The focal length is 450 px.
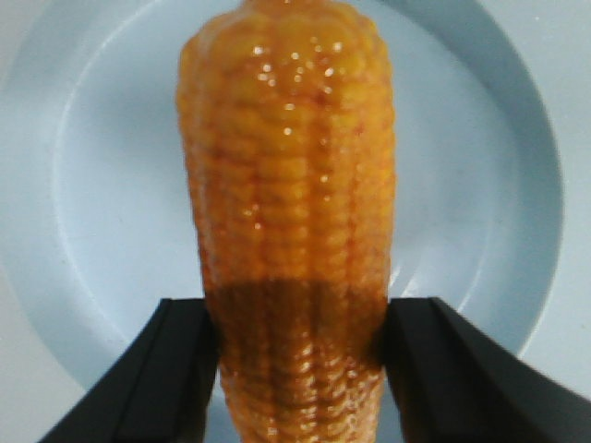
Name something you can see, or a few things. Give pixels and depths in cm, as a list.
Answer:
- plate (480, 185): 14.6 cm
- corn (282, 185): 8.4 cm

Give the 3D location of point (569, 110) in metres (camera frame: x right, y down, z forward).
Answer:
(0.082, -0.030, 0.136)

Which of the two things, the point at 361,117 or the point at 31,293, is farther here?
the point at 31,293

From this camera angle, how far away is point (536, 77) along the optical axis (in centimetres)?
13.5

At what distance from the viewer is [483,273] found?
153mm

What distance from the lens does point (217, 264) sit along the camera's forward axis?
9.6 cm

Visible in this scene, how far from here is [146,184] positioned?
16.0cm

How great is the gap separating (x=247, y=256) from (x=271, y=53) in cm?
3.9

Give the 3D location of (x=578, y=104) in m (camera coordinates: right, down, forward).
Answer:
(0.085, -0.031, 0.136)

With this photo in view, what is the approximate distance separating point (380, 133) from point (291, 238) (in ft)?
0.089

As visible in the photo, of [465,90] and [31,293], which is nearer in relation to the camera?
[465,90]

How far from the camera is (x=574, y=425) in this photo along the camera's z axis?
69mm

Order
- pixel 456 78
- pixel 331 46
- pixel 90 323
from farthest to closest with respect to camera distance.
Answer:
pixel 90 323 > pixel 456 78 > pixel 331 46

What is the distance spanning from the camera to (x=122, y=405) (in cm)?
7.9

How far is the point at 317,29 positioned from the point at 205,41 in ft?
0.065

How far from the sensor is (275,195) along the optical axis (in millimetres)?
85

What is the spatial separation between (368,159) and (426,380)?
43mm

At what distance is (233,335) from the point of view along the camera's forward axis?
0.336 feet
